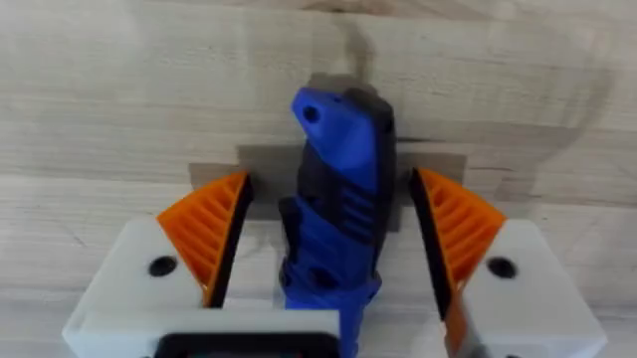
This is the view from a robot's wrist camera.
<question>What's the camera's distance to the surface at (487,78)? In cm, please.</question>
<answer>17.5 centimetres</answer>
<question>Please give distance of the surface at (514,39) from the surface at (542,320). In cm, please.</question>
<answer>12.3 centimetres</answer>
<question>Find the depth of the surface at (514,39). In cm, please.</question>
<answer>16.6 centimetres</answer>
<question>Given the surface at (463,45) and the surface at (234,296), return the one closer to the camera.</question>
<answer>the surface at (463,45)</answer>
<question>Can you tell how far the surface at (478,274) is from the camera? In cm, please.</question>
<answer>11.8 centimetres</answer>
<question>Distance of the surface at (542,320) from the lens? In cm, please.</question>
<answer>10.5 centimetres</answer>
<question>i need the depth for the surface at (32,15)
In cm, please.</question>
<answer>16.3 centimetres</answer>
